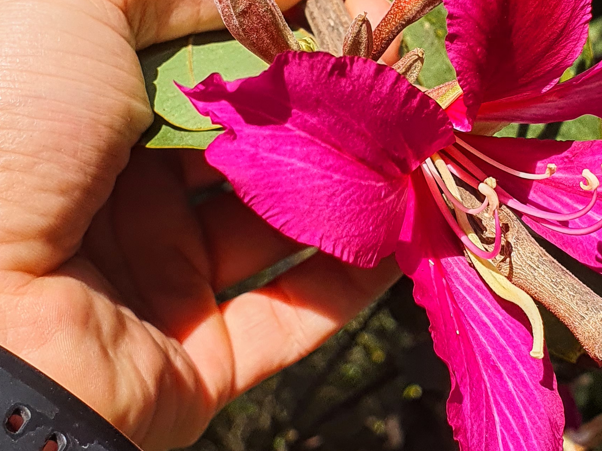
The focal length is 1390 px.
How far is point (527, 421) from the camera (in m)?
0.25
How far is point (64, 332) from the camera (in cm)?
30.9
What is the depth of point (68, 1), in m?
0.29
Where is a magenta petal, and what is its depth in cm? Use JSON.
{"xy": [489, 400], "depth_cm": 25.3}
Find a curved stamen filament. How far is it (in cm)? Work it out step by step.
Position in the image: (484, 262)
Edge pixels: (439, 156), (541, 358)
Size in the image = √((541 - 439)² + (358 - 156)²) = 226 px
Real size ≈ 4.2 cm
Depth = focal length × real size / size in the image = 1390 × 4.2 / 226 = 25.8 cm
